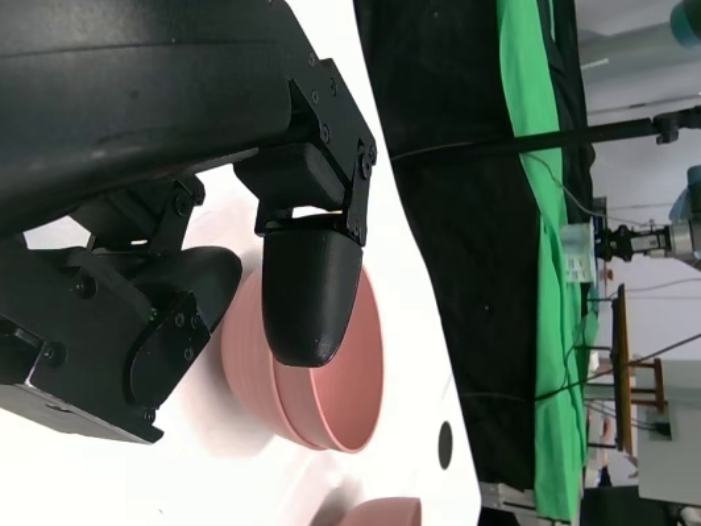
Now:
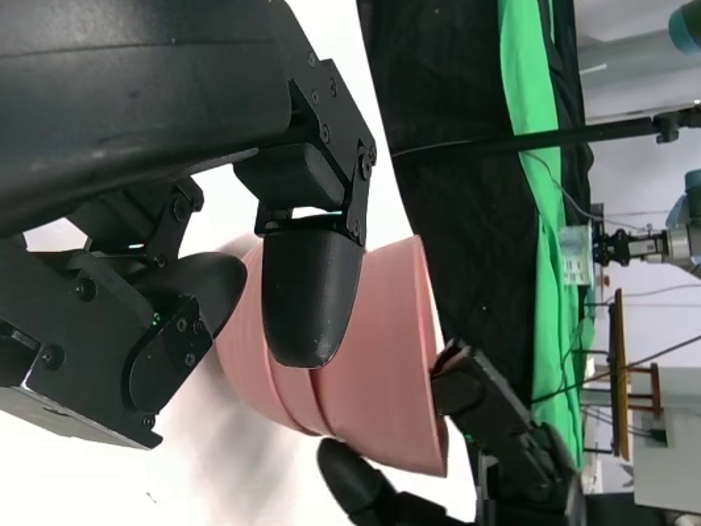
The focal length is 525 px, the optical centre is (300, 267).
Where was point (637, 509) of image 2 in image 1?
[641, 502]
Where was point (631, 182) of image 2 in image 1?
[634, 176]
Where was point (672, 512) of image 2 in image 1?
[677, 504]
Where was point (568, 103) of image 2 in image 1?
[569, 101]
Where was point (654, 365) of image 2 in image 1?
[657, 360]
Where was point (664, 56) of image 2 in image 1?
[666, 49]
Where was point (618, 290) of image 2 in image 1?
[621, 286]
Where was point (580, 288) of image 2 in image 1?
[582, 285]
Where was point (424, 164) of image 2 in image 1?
[424, 166]
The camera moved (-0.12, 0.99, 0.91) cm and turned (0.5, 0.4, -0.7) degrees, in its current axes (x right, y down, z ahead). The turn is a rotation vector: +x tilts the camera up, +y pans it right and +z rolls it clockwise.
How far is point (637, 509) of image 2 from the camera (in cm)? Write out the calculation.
In image 1: (641, 502)
Lens distortion: small
With the camera's turn undone = (641, 502) rotated by (-0.5, -0.4, 0.7) degrees = (634, 511)
Disparity in x = 634 − 637 = -3 px, too small to triangulate
Depth by eye ≈ 134.5 cm
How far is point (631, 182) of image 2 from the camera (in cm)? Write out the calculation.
In image 1: (634, 176)
Lens distortion: small
With the camera's turn undone = (634, 176) rotated by (-0.5, -0.4, 0.7) degrees = (629, 185)
Disparity in y = 185 − 182 = 3 px, too small to triangulate
Depth by eye ≈ 179.9 cm
